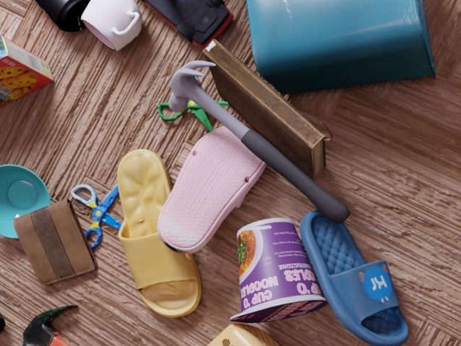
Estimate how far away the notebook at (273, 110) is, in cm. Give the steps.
Opposite edges: (204, 53), (325, 155)
Real span parallel to the image plane ~ 21.7 cm
Span in the image = sqrt((325 - 204)**2 + (155 - 53)**2) = 158 px
Focal length ~ 660 px
Distance from the camera = focal length * real span / span in the image = 660 * 21.7 / 158 = 90.6 cm
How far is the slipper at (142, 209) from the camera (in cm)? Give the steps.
Opposite edges: (127, 152), (180, 317)
Real span parallel to the image plane ~ 25.8 cm
Span in the image = sqrt((180 - 127)**2 + (317 - 152)**2) = 173 px
Distance from the camera = focal length * real span / span in the image = 660 * 25.8 / 173 = 98.4 cm
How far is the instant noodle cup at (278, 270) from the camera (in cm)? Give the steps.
Opposite edges: (276, 217), (276, 320)
Real span parallel to the image plane ~ 14.3 cm
Span in the image = 320 - 217 = 103 px
Distance from the camera = focal length * real span / span in the image = 660 * 14.3 / 103 = 91.6 cm
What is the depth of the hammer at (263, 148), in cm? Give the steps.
Opposite edges: (170, 86), (348, 211)
Real span parallel to the image plane ~ 29.8 cm
Span in the image = sqrt((348 - 170)**2 + (211 - 86)**2) = 218 px
Distance from the camera = focal length * real span / span in the image = 660 * 29.8 / 218 = 90.2 cm
